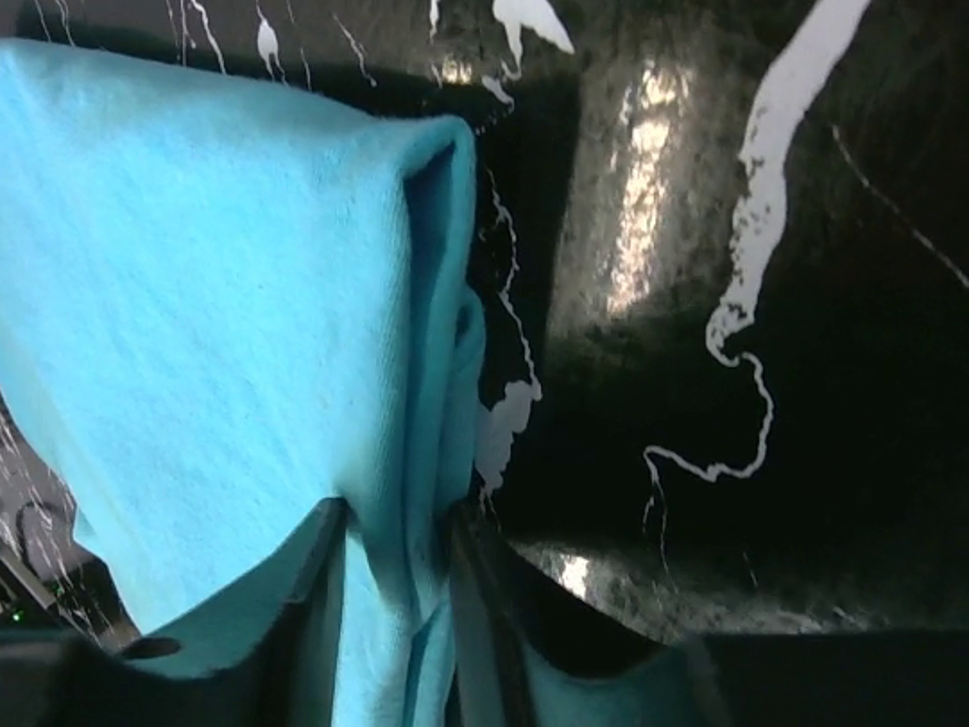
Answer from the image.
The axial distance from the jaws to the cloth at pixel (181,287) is 4.0cm.
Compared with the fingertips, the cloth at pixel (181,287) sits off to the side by 4.7cm to the left.
